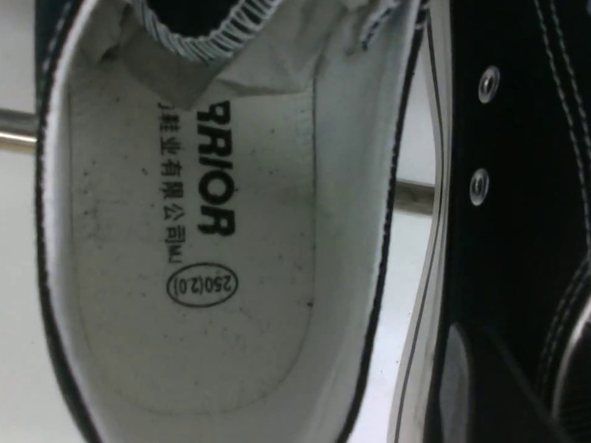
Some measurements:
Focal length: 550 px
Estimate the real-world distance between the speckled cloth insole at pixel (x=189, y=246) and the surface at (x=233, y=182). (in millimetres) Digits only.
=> 19
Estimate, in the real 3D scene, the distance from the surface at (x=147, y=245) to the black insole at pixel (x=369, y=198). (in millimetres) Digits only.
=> no black insole in this image
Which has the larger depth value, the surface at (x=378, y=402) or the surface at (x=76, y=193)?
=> surface at (x=378, y=402)
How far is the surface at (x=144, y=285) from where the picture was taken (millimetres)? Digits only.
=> 129
